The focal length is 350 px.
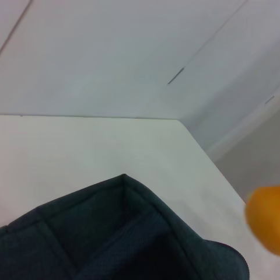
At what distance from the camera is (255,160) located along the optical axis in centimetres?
146.1

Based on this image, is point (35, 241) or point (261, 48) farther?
point (261, 48)

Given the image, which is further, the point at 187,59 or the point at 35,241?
the point at 187,59

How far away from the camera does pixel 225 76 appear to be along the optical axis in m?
0.808

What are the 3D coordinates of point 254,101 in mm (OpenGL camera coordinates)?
(360, 122, -1128)

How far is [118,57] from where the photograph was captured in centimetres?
50.4

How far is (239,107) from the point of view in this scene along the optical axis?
1.086 meters

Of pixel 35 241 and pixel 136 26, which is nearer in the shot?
pixel 35 241

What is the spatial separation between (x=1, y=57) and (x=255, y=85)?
0.770 m

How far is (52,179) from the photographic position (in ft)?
1.474

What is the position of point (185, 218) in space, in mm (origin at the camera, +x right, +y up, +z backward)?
(77, -134, -601)

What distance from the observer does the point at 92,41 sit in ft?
1.456

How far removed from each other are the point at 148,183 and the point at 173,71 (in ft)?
0.676

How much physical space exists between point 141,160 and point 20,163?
9.99 inches

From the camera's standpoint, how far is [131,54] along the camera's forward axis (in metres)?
0.516

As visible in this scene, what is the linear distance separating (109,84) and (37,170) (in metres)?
0.185

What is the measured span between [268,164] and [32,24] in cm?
125.8

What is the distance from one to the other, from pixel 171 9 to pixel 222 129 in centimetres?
75.5

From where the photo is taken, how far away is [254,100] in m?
1.110

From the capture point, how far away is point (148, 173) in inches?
24.51

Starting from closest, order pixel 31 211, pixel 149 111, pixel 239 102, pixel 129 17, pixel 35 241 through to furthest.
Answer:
pixel 35 241 < pixel 31 211 < pixel 129 17 < pixel 149 111 < pixel 239 102

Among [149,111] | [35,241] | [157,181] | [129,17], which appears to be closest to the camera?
[35,241]

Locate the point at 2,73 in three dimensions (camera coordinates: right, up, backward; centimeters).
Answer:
(-15.5, 7.5, -40.3)
